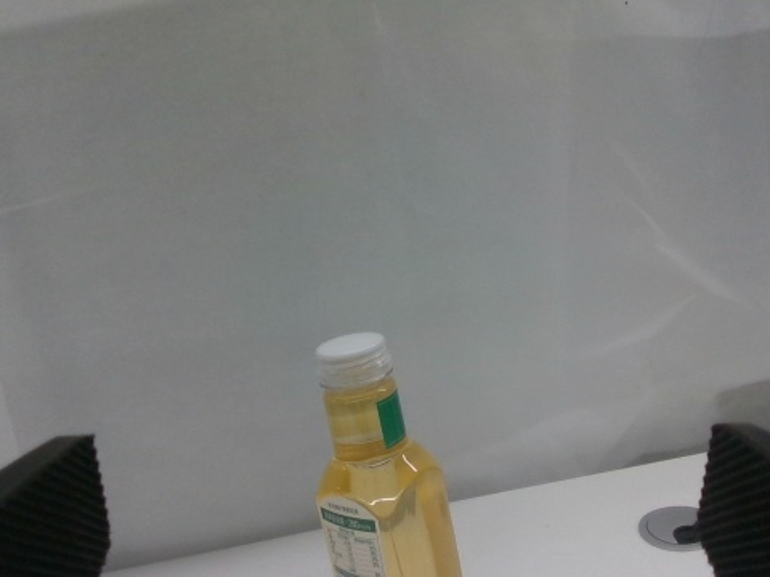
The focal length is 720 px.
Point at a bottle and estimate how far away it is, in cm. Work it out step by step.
Position in the image: (382, 497)
Edge pixels: (327, 469), (428, 451)
Size in pixels = sqrt((428 - 327)**2 + (469 - 451)**2) = 103 px
Physical size ~ 5.4 cm
Depth = focal length * physical size / size in pixels = 720 * 5.4 / 103 = 37.7 cm
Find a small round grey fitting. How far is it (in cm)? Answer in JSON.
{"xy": [666, 523], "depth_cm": 52.0}
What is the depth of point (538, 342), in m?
0.614
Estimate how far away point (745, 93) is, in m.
0.586
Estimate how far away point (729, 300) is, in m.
0.625
